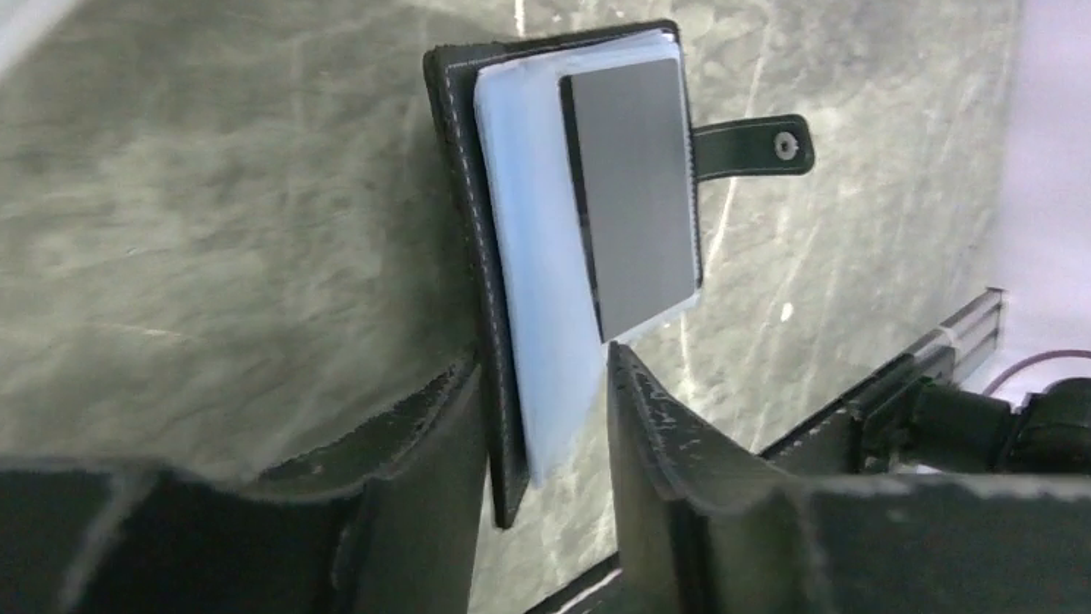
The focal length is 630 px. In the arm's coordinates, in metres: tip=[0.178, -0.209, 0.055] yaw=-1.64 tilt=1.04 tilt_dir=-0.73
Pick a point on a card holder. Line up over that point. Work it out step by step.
Card holder: pixel (753, 147)
Where the gripper would land: (545, 352)
Offset right in the picture ≈ 0.111 m
Offset up in the picture ≈ 0.054 m
Picture right, in the arm's axes = (cos(yaw), sin(yaw)) = (cos(-1.64), sin(-1.64)) = (-0.069, -0.998)
Picture up, in the arm's axes = (-sin(yaw), cos(yaw)) = (0.998, -0.069)
Move = offset right × picture right + offset up × picture up = 0.111 × (-0.069, -0.998) + 0.054 × (0.998, -0.069) = (0.046, -0.115) m
New position = tip + move = (0.178, -0.209) + (0.046, -0.115) = (0.224, -0.324) m
Length of the move = √(0.046² + (-0.115)²) = 0.124 m
Lined up before moving (within 0.02 m)? 0.124 ≥ 0.02, so no
